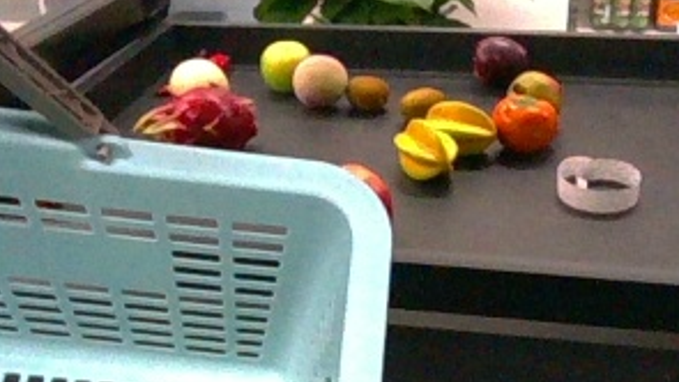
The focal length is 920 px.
the tape roll at (597, 180) width (real) - 0.100 m
which nearer the basket at (63, 357) or the tape roll at (597, 180) - the basket
distance from the tape roll at (597, 180) to the basket at (63, 357) - 0.728 m
